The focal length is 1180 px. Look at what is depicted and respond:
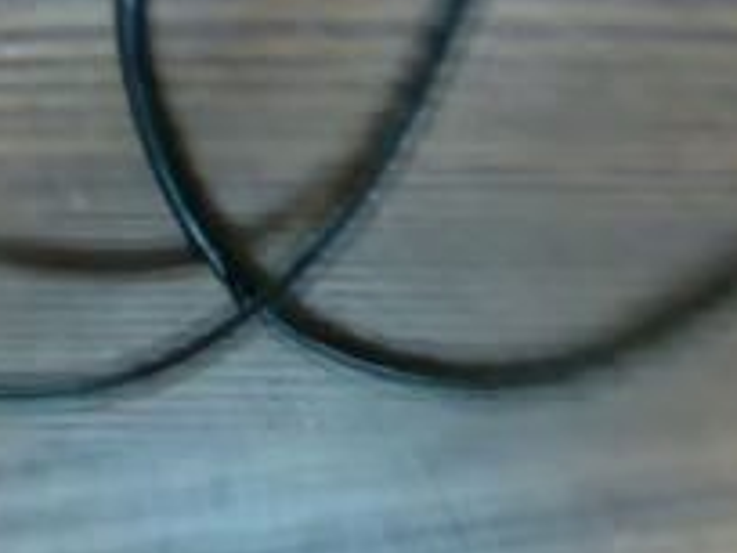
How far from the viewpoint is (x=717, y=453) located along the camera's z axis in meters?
0.221

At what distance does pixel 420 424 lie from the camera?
21.5cm

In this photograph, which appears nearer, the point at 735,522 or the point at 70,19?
the point at 70,19

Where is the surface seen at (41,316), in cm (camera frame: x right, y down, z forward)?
(-5.8, 0.7, 20.3)

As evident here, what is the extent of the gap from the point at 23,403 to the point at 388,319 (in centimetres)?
6.7

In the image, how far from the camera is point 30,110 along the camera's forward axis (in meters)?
0.192

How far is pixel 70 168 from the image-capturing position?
0.640 ft

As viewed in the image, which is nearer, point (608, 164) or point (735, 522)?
point (608, 164)

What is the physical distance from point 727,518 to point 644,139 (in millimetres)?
73

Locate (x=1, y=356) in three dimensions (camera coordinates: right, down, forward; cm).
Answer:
(-6.6, 1.4, 20.4)

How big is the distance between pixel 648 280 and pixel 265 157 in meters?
0.067

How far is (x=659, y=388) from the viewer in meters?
0.216

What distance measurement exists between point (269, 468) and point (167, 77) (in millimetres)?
73

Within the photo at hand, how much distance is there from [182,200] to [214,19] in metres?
0.029

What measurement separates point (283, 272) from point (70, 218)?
0.038 m

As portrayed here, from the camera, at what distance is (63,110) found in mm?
192

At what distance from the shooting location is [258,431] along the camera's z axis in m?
0.213

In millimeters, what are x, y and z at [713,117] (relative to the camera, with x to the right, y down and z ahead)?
(53, -24, 201)

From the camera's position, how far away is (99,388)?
0.208 metres

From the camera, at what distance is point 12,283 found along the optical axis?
0.200 metres
